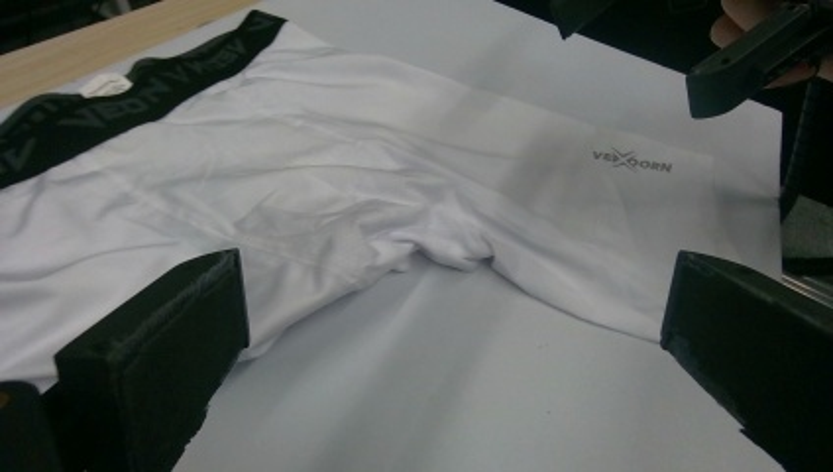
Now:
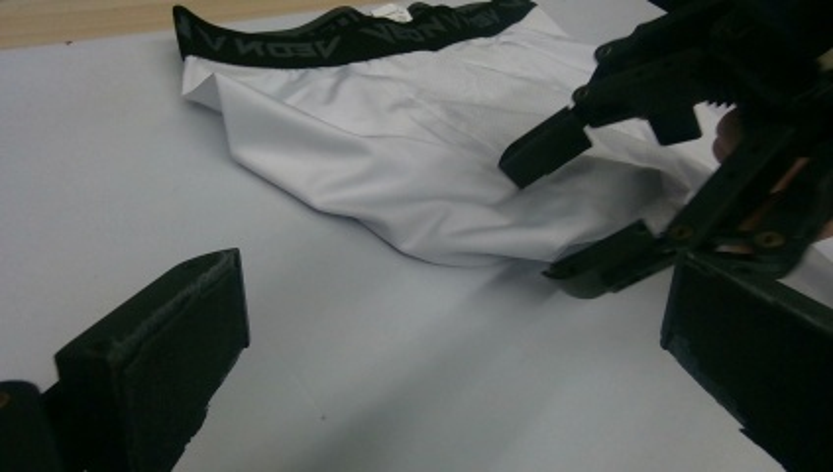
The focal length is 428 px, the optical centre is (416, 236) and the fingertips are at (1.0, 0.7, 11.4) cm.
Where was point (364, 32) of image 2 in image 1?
[63, 124]
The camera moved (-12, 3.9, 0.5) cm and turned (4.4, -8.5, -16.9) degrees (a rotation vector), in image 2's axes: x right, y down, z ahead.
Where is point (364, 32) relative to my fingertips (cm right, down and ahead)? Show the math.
Match in image 1: (63, 124)
Lens distortion: small
Corrected for the turn = (63, 124) rotated by (-4.4, 8.5, 16.9) degrees = (200, 89)
Parallax in x = 200 - 364 = -164 px
Pixels from centre = 200 - 416 = -216 px
Depth = (focal length * move right - pixels from centre * move ahead) / parallax = (428 * (-12) - (-216) * 0.5) / (-164) = (-5136 - (-108)) / (-164) = -5028 / (-164) = 30.7 cm
Right of the camera = (x - centre x) * depth / focal length = (364 - 416) * 30.7 / 428 = -3.7 cm
Down from the camera = (y - centre y) * depth / focal length = (32 - 236) * 30.7 / 428 = -14.6 cm
From the fingertips = (right, down, depth) - fingertips = (-3.7, -14.6, 30.7) - (1.0, 0.7, 11.4) = (-4.7, -15.3, 19.3) cm
Between the fingers? no
